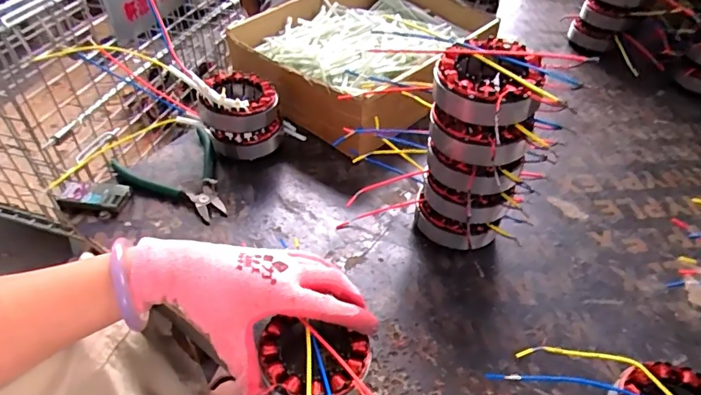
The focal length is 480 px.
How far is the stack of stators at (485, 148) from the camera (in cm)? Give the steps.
Endpoints: (492, 67), (446, 247)
True size ≈ 17.4 cm
Size in the image = √((492 − 446)² + (247 − 67)²) = 186 px
Depth = focal length × true size / size in the image = 480 × 17.4 / 186 = 44.9 cm
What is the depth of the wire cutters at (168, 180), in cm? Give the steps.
Endpoints: (119, 181), (212, 145)
True size ≈ 11.4 cm
Size in the image = √((212 − 119)² + (181 − 145)²) = 100 px
Depth = focal length × true size / size in the image = 480 × 11.4 / 100 = 54.7 cm
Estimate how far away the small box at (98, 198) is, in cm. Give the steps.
Endpoints: (61, 193), (128, 199)
True size ≈ 7.3 cm
Size in the image = √((128 − 61)² + (199 − 193)²) = 67 px
Depth = focal length × true size / size in the image = 480 × 7.3 / 67 = 52.3 cm
